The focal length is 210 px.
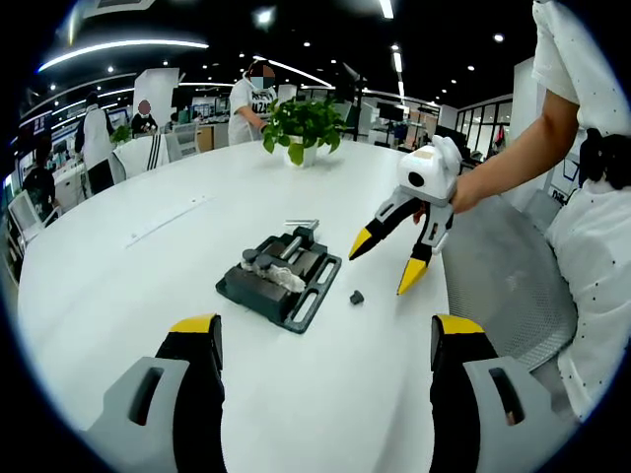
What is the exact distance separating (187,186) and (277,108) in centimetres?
44.2

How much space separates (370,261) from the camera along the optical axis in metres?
0.355

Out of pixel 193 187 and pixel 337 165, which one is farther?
pixel 337 165

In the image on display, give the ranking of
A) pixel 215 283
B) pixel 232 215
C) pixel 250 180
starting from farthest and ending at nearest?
pixel 250 180 → pixel 232 215 → pixel 215 283

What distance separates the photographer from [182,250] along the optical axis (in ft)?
1.043

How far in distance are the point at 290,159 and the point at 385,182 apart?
37.8 centimetres

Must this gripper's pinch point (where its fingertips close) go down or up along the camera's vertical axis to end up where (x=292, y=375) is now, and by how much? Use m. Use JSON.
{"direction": "down", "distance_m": 0.093}

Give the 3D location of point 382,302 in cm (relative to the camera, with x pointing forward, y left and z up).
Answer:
(27.6, -8.5, -10.4)

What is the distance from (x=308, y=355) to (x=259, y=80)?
1813 mm

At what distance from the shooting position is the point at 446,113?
4.606 metres

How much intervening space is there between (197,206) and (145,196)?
254 mm

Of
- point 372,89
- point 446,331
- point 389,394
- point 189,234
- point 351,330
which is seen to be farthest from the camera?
point 372,89

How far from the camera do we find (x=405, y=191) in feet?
0.915

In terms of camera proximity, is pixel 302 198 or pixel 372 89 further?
pixel 372 89

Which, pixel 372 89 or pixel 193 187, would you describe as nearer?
pixel 193 187

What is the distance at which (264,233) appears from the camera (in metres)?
0.400

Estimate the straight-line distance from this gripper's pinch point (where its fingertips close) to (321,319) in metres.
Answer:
0.139

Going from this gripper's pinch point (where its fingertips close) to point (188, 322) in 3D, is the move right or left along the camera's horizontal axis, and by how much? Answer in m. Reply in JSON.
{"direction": "left", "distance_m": 0.070}

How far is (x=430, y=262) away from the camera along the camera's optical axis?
36.6 cm

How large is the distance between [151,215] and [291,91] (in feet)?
18.133

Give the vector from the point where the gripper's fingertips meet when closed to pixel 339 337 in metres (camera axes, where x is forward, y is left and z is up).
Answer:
(0.107, -0.017, -0.070)

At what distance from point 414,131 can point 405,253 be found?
4.475 metres

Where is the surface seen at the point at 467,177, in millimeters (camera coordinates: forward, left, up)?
(257, -223, 79)

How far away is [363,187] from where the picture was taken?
0.688m

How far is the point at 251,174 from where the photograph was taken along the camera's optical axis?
0.706m

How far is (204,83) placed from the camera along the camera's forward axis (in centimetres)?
363.2

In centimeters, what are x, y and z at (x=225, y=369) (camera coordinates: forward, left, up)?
(16.6, 10.3, -14.8)
